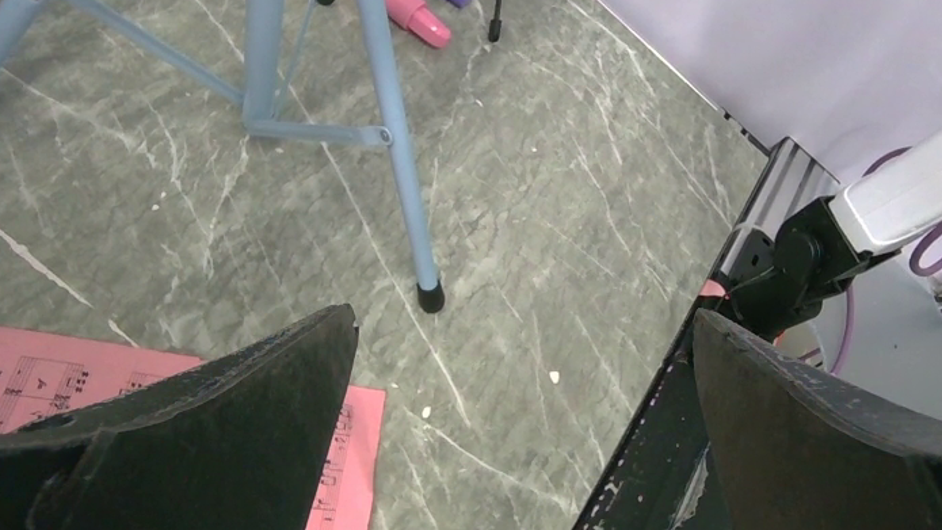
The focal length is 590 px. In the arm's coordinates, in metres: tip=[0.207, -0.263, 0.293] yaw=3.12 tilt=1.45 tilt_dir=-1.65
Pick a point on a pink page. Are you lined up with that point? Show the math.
Pink page: at (41, 373)
Going straight down, the gripper lands at: (345, 488)
Gap right in the picture ≈ -0.174 m
Gap up in the picture ≈ 0.046 m
Picture right, in the arm's axes = (cos(yaw), sin(yaw)) = (cos(3.12), sin(3.12)) = (-1.000, 0.022)
Picture up, in the arm's axes = (-sin(yaw), cos(yaw)) = (-0.022, -1.000)
Move = gap right · picture right + gap up · picture up = -0.174 · (-1.000, 0.022) + 0.046 · (-0.022, -1.000) = (0.173, -0.050) m
Goal = tip + move = (0.207, -0.263) + (0.173, -0.050) = (0.380, -0.313) m
Length of the move = √(0.173² + (-0.050)²) = 0.180 m
Lined up (within 0.02 m)? 0.180 ≥ 0.02, so no
